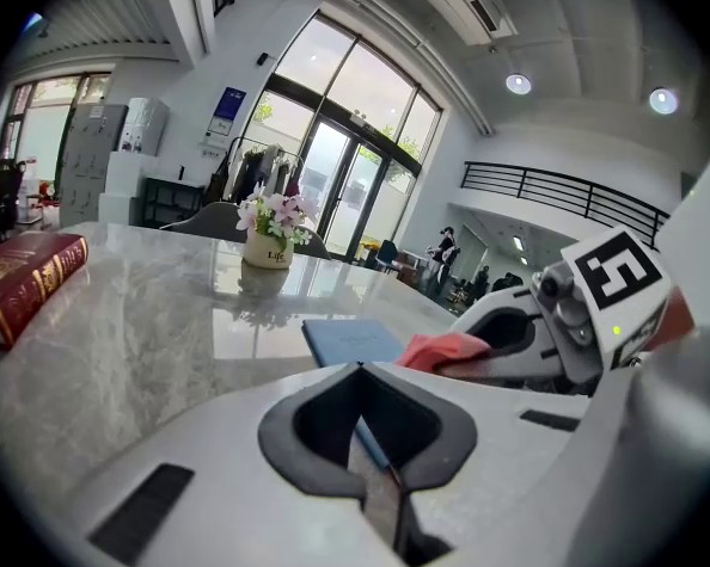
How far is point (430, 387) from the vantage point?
0.221ft

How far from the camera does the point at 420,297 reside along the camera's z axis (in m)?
0.66

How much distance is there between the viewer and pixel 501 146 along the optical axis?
2.94 m

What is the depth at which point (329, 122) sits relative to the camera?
2390 millimetres

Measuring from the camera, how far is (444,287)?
3.73 metres

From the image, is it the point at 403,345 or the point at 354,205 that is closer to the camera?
the point at 403,345

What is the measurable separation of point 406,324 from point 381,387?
1.118ft

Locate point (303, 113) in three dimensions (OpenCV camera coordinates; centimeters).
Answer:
(-84.9, -272.6, 216.9)

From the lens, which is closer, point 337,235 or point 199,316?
point 199,316

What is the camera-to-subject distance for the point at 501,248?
5.12 metres

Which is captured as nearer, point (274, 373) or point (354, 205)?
point (274, 373)

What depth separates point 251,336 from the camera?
20.7 cm

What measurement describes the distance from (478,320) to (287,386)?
163 mm

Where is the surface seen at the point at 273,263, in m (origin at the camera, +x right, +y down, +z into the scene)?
(-0.197, -0.048, 0.410)

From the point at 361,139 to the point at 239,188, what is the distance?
2.30 m

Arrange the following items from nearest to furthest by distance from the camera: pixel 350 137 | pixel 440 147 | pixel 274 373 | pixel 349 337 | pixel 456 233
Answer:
pixel 274 373
pixel 349 337
pixel 350 137
pixel 440 147
pixel 456 233

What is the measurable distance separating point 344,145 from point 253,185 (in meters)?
1.81

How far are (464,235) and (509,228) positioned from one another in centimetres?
133.9

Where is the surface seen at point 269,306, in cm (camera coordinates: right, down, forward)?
(-14.1, 3.8, 28.2)

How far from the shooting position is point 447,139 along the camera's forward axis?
3184 mm

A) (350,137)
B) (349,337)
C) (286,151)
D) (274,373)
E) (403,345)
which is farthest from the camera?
(350,137)

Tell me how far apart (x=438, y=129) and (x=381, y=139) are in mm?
1671

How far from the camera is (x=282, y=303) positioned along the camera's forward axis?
30.4 centimetres
